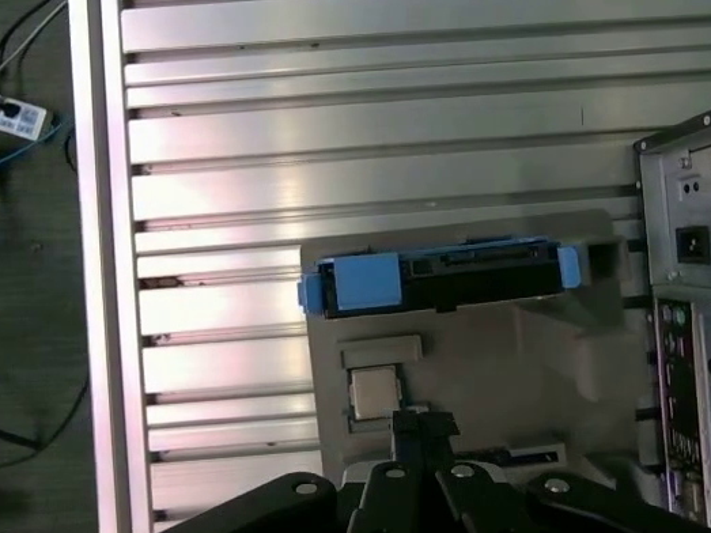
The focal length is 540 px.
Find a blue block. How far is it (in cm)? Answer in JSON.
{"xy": [367, 278], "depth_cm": 21.8}
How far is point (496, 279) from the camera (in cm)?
22.4
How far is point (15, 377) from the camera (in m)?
1.185
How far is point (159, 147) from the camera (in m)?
0.379
